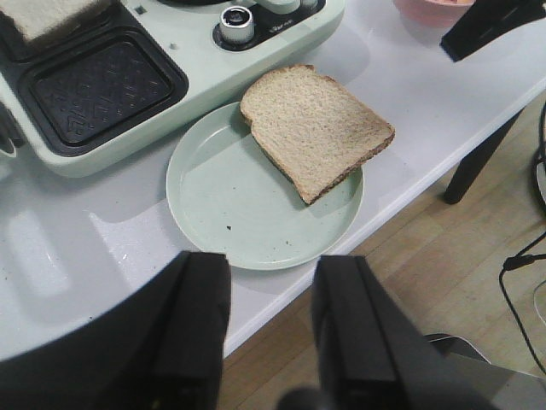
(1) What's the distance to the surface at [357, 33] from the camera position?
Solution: approx. 51.8 cm
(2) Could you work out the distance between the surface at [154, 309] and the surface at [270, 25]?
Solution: approx. 40.1 cm
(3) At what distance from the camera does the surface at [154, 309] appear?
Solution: approx. 8.4 cm
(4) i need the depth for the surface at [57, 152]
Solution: approx. 36.0 cm
